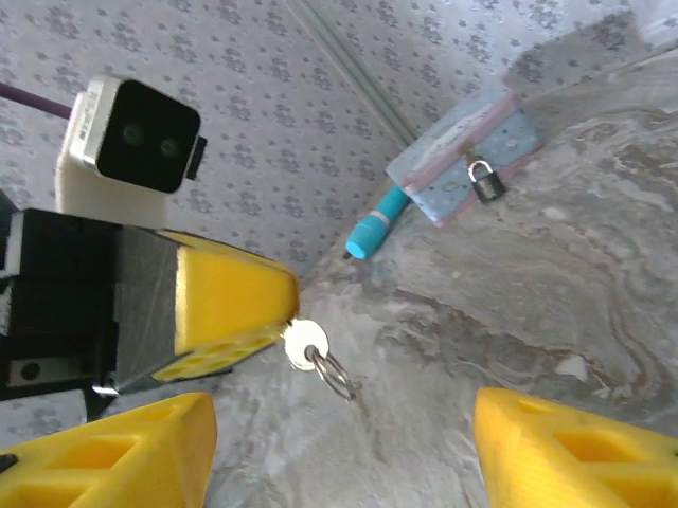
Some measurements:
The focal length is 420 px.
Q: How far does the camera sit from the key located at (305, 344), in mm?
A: 138 millimetres
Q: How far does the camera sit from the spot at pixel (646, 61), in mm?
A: 477 millimetres
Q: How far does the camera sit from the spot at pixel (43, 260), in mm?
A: 142 millimetres
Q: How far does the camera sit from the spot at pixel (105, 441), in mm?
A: 72 millimetres
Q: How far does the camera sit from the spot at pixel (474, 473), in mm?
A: 276 millimetres
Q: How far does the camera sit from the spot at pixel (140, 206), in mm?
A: 190 millimetres
